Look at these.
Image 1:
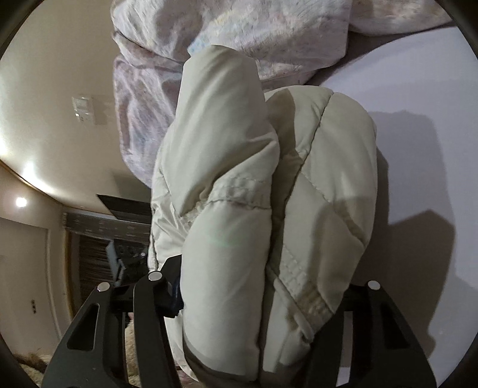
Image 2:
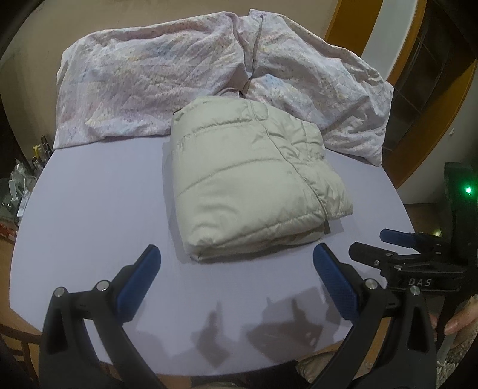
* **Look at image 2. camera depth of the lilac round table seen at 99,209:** 27.6 cm
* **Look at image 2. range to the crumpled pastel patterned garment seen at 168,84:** 34.9 cm
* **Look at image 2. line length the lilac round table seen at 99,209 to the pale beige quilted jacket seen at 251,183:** 28.9 cm
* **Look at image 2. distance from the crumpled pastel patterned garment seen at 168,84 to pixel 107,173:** 24.6 cm
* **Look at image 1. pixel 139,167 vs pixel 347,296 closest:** pixel 347,296
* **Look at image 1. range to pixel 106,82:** 36.7 cm
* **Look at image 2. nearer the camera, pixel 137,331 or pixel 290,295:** pixel 137,331
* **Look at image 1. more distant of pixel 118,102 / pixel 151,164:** pixel 151,164
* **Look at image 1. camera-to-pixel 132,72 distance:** 26.0 cm
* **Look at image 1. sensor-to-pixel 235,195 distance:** 6.4 cm
